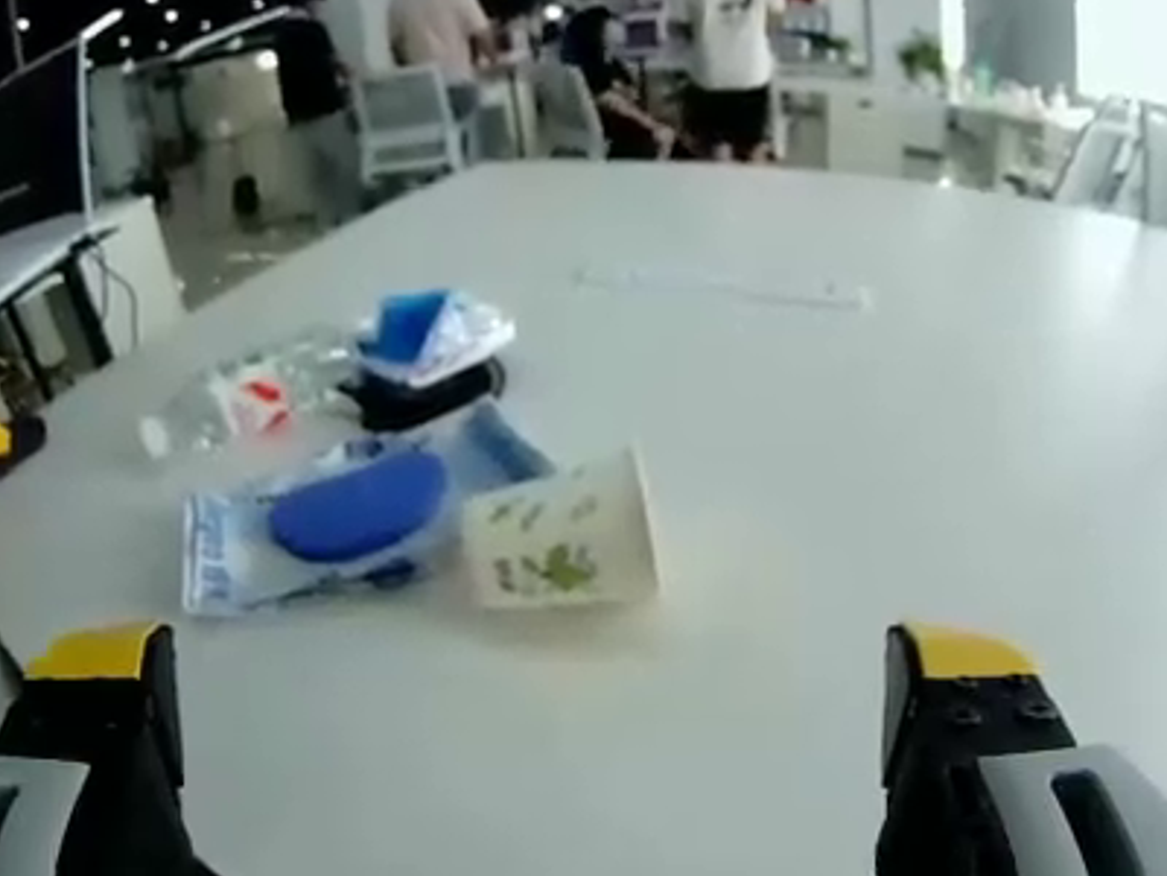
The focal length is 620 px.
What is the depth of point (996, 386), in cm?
37.3
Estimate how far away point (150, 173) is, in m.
4.404
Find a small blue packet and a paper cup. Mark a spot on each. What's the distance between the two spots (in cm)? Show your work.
Small blue packet: pixel (237, 573), depth ≈ 29.8 cm
Paper cup: pixel (561, 538), depth ≈ 24.8 cm
Difference in the image plane ≈ 17.7 cm
Depth difference = 29.8 − 24.8 = 5.0 cm
Distance = √(difference in the image plane² + depth difference²) = √(17.7² + 5.0²) = 18.4 cm
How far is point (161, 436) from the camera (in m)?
0.391
